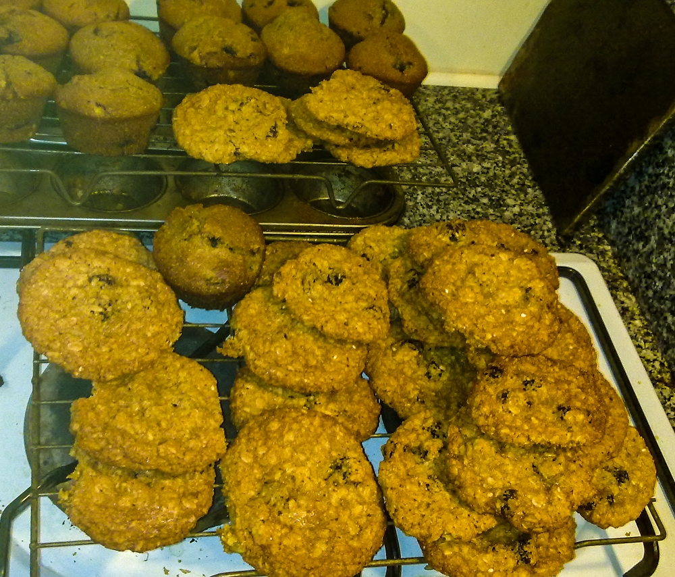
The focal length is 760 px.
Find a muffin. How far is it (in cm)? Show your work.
Pixel: (209, 254)
Edges: (154, 242), (262, 265)
Apparent size = sqrt((262 - 154)**2 + (265 - 242)**2) = 110 px
Actual size ~ 7.4 cm
Depth = focal length * actual size / apparent size = 760 * 7.4 / 110 = 51.1 cm
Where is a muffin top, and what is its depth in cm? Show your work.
Pixel: (109, 95)
Edges: (57, 92), (162, 96)
Apparent size = sqrt((162 - 57)**2 + (96 - 92)**2) = 105 px
Actual size ~ 7.4 cm
Depth = focal length * actual size / apparent size = 760 * 7.4 / 105 = 53.6 cm
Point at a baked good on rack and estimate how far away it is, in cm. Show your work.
Pixel: (98, 313)
Edges: (19, 300), (181, 328)
Apparent size = sqrt((181 - 19)**2 + (328 - 300)**2) = 164 px
Actual size ~ 10.0 cm
Depth = focal length * actual size / apparent size = 760 * 10.0 / 164 = 46.3 cm
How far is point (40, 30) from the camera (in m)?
0.57
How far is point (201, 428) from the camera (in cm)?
45.7
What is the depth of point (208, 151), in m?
0.52
